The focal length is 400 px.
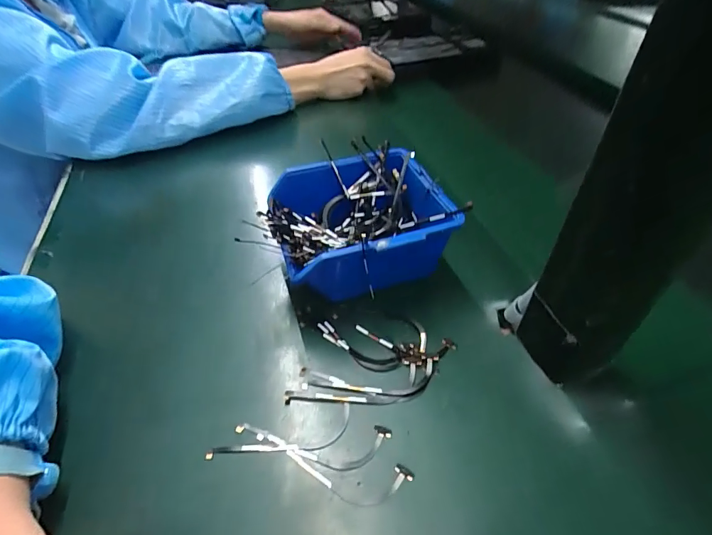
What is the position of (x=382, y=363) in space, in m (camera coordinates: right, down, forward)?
(0.018, 0.063, 0.263)

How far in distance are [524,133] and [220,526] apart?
70.6 cm

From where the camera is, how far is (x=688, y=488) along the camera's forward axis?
0.206 metres

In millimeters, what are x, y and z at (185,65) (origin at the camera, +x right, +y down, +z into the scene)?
(-204, -241, 479)

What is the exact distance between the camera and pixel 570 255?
0.209 meters

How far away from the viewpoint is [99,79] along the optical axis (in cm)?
45.4

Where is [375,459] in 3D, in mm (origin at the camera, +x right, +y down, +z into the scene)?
(11, 106, 220)

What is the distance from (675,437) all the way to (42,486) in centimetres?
32.8

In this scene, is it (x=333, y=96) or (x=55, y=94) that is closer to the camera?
(x=55, y=94)

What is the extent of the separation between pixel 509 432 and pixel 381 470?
7.6 cm

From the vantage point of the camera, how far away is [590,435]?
222 millimetres

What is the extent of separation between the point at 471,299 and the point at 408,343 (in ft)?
0.214

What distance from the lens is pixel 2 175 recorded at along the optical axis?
579 millimetres

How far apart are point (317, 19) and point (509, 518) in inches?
29.58

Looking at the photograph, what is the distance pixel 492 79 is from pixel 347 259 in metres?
0.555

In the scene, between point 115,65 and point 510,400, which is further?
point 115,65

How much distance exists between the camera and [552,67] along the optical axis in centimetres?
68.7

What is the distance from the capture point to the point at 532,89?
0.684 metres

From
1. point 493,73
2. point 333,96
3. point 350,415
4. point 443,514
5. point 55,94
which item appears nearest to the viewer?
point 443,514

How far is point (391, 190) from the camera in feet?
1.084

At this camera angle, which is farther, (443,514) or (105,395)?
(105,395)

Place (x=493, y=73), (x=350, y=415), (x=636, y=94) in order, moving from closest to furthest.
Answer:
(x=636, y=94) < (x=350, y=415) < (x=493, y=73)

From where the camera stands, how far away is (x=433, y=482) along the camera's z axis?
211mm
